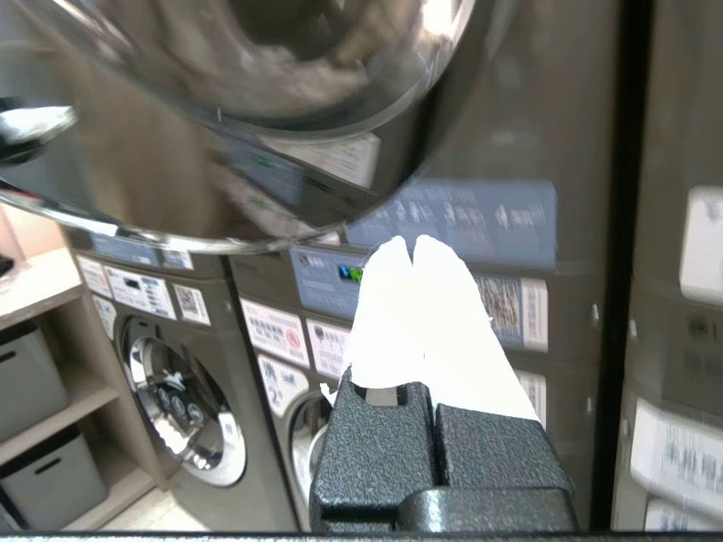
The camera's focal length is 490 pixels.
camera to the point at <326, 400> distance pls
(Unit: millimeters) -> 884 millimeters.
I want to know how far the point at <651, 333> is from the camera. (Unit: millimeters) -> 489 millimeters.
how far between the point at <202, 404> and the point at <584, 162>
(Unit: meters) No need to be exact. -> 1.08 meters.
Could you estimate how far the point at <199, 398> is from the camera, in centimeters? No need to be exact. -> 125 centimeters.
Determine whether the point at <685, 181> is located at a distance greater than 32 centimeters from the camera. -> Yes.
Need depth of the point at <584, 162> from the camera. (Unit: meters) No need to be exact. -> 0.49 meters.
